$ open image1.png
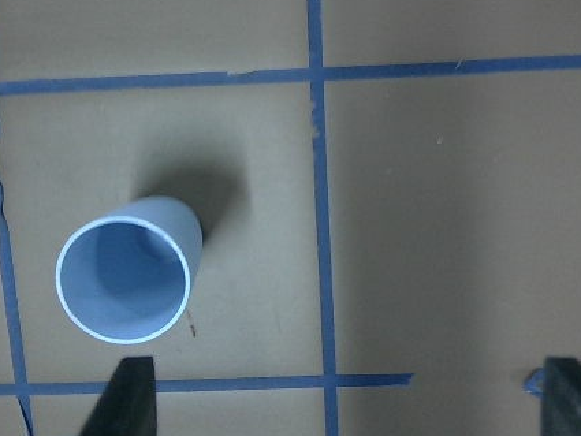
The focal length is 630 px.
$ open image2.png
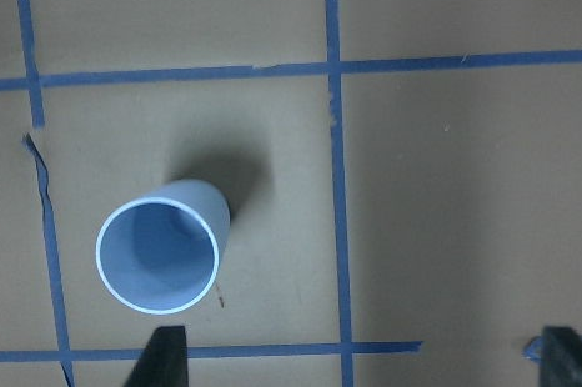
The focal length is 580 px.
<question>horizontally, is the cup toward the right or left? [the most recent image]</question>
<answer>Left.</answer>
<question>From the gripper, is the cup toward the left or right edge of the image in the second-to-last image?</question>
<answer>Left.</answer>
